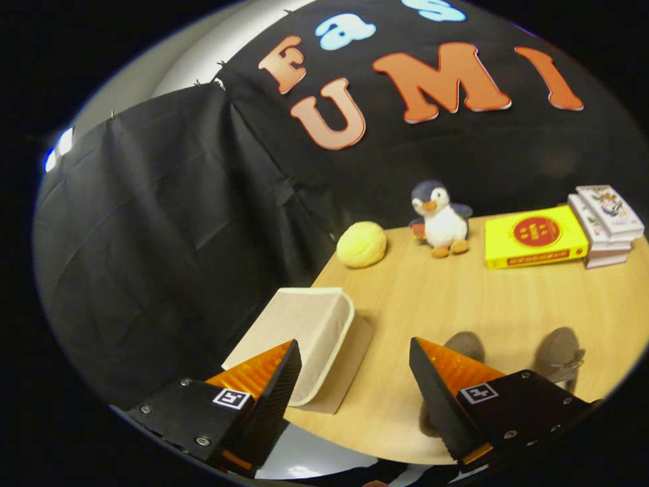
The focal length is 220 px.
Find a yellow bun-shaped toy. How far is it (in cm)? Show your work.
Location: (361, 247)
Endpoints: (337, 244), (386, 244)
Apparent size = 386 − 337 = 49 px
Actual size ≈ 15.2 cm
Distance = focal length × actual size ÷ apparent size = 220 × 15.2 ÷ 49 = 68.2 cm
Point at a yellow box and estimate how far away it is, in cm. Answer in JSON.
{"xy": [535, 237], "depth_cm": 39.0}
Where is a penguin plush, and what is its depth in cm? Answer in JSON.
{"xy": [445, 215], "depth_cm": 53.9}
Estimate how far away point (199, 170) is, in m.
0.730
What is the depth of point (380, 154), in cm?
73.6
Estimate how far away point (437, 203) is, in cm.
52.2
